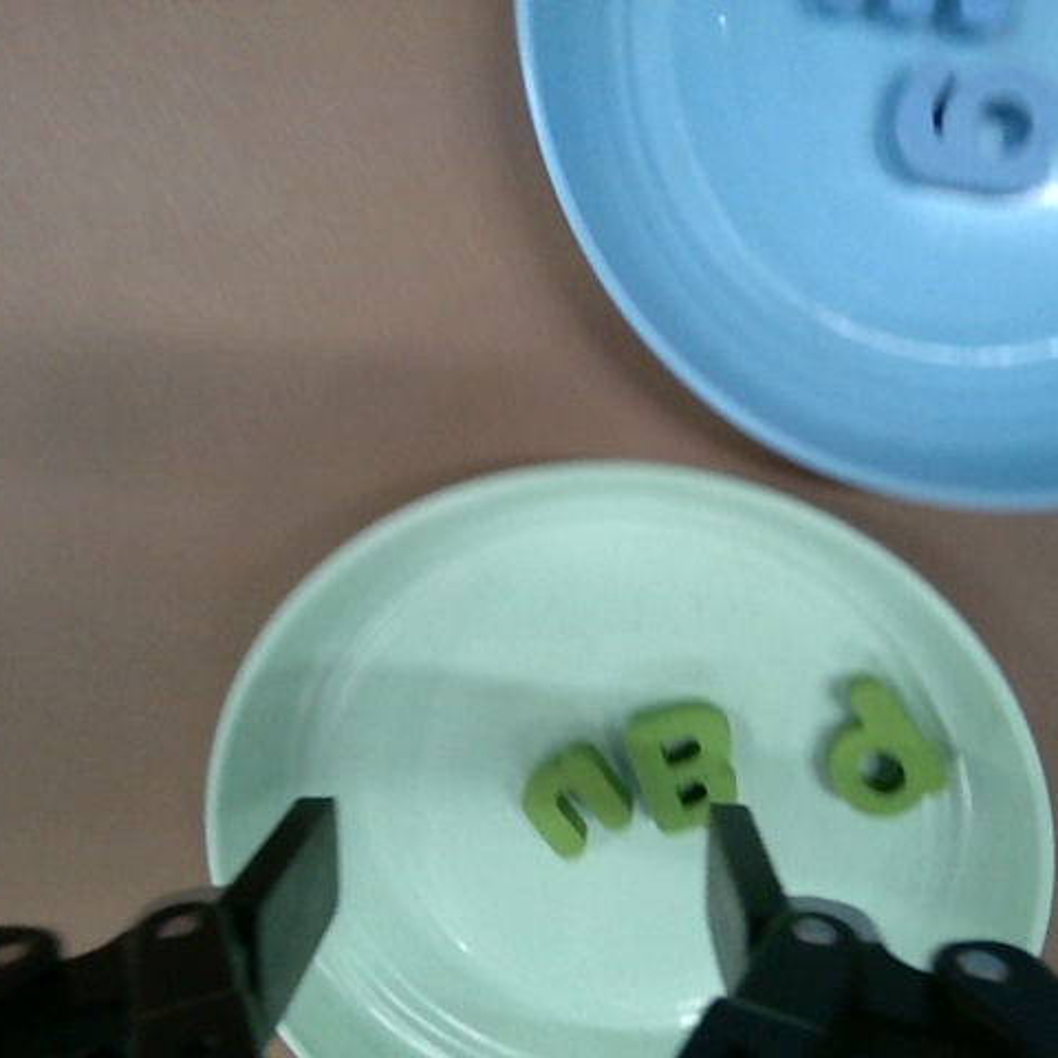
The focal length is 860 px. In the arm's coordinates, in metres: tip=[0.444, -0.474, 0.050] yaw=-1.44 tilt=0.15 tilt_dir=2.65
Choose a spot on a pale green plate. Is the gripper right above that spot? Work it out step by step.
Pale green plate: pixel (525, 596)
Going straight down, the gripper lands at: (553, 739)
Error right in the image ≈ -0.005 m
Error up in the image ≈ 0.038 m
Image right, in the arm's axes = (cos(yaw), sin(yaw)) = (cos(-1.44), sin(-1.44)) = (0.130, -0.991)
Image up, in the arm's axes = (-sin(yaw), cos(yaw)) = (0.991, 0.130)
Move = error right × image right + error up × image up = -0.005 × (0.130, -0.991) + 0.038 × (0.991, 0.130) = (0.037, 0.010) m
Target = tip + move = (0.444, -0.474) + (0.037, 0.010) = (0.481, -0.464) m
Length of the move = √(0.037² + 0.010²) = 0.038 m
Lined up (within 0.02 m)? 0.038 ≥ 0.02, so no
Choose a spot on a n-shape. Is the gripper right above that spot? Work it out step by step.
N-shape: pixel (580, 801)
Going straight down, the gripper lands at: (553, 739)
Error right in the image ≈ 0.007 m
Error up in the image ≈ -0.017 m
Image right, in the arm's axes = (cos(yaw), sin(yaw)) = (cos(-1.44), sin(-1.44)) = (0.130, -0.991)
Image up, in the arm's axes = (-sin(yaw), cos(yaw)) = (0.991, 0.130)
Move = error right × image right + error up × image up = 0.007 × (0.130, -0.991) + (-0.017) × (0.991, 0.130) = (-0.016, -0.009) m
Target = tip + move = (0.444, -0.474) + (-0.016, -0.009) = (0.428, -0.483) m
Length of the move = √((-0.016)² + (-0.009)²) = 0.018 m
Lined up (within 0.02 m)? 0.018 < 0.02, so yes
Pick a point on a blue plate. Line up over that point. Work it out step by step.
Blue plate: pixel (743, 289)
Going straight down, the gripper lands at: (553, 739)
Error right in the image ≈ 0.044 m
Error up in the image ≈ 0.107 m
Image right, in the arm's axes = (cos(yaw), sin(yaw)) = (cos(-1.44), sin(-1.44)) = (0.130, -0.991)
Image up, in the arm's axes = (-sin(yaw), cos(yaw)) = (0.991, 0.130)
Move = error right × image right + error up × image up = 0.044 × (0.130, -0.991) + 0.107 × (0.991, 0.130) = (0.112, -0.030) m
Target = tip + move = (0.444, -0.474) + (0.112, -0.030) = (0.556, -0.504) m
Length of the move = √(0.112² + (-0.030)²) = 0.116 m
Lined up before moving (within 0.02 m)? 0.116 ≥ 0.02, so no
